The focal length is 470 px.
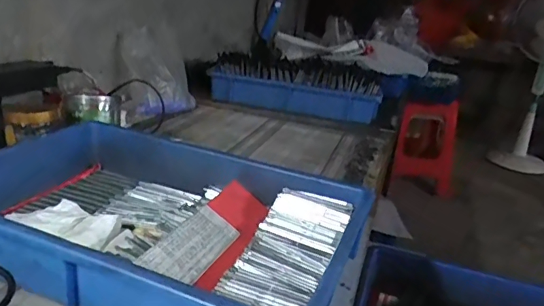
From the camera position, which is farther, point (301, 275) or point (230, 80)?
point (230, 80)

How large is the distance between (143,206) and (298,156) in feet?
1.28

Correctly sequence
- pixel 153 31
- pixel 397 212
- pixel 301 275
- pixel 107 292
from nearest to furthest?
pixel 107 292 → pixel 301 275 → pixel 153 31 → pixel 397 212

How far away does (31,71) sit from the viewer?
742mm

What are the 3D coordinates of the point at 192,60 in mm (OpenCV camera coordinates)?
(-262, -304, 1537)

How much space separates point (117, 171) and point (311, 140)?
0.45m

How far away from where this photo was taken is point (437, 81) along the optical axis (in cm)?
252.6

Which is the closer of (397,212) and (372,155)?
(372,155)

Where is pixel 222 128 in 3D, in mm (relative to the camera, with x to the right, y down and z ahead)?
(-105, -53, 997)

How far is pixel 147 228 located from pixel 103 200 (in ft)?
0.30

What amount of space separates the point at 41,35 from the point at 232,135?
39.4 centimetres

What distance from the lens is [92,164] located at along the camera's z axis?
711mm

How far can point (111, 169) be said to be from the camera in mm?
713

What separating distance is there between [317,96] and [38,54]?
64.8cm

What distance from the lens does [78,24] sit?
922 millimetres

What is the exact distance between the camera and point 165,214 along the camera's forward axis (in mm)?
598

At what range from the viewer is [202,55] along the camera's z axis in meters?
1.56

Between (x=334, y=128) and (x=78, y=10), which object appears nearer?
(x=78, y=10)

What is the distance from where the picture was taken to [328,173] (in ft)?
3.01

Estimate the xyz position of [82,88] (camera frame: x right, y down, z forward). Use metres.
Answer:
(-0.314, -0.108, 0.778)

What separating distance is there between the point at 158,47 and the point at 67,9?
0.23 m

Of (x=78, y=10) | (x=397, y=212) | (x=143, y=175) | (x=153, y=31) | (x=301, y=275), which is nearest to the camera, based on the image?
(x=301, y=275)

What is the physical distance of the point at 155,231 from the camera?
56.2cm
